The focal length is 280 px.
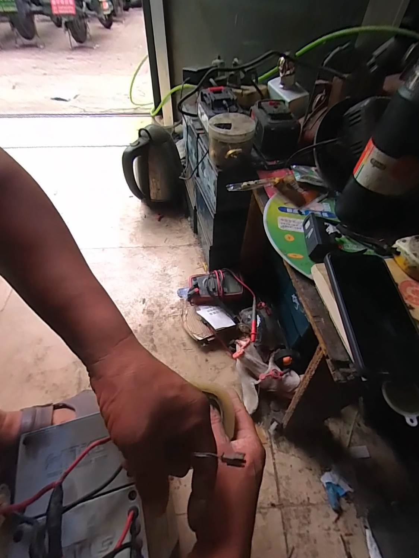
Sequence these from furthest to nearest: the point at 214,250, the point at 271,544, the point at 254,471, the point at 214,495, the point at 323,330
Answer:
the point at 214,250, the point at 271,544, the point at 323,330, the point at 254,471, the point at 214,495

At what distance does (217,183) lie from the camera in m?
0.551

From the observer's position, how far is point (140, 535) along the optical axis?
0.790 ft

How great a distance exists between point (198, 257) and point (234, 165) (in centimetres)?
30.9

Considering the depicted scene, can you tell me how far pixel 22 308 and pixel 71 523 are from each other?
0.570m

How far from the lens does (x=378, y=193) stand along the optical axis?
1.293ft

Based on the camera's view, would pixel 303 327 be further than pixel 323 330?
Yes

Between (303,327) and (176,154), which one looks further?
(176,154)

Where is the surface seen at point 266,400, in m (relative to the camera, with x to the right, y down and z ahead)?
(0.114, 0.242, 0.554)

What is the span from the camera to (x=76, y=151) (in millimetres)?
1162

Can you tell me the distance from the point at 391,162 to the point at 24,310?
0.790 meters

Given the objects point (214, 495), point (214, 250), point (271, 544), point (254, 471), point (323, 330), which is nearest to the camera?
point (214, 495)

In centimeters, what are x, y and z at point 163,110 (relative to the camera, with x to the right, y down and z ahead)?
(-18.1, -66.9, 110.4)

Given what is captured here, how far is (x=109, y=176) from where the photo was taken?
4.078 ft

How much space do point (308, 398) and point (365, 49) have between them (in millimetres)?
714

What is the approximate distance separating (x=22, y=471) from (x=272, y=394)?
16.68 inches

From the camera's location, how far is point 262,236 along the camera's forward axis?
60.1 centimetres

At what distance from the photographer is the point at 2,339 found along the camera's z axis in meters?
0.641

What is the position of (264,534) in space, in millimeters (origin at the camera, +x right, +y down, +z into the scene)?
(86, 402, 437)

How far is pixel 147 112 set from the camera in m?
1.337

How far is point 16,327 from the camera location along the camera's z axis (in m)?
0.657

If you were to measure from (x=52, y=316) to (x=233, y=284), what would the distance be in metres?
0.462
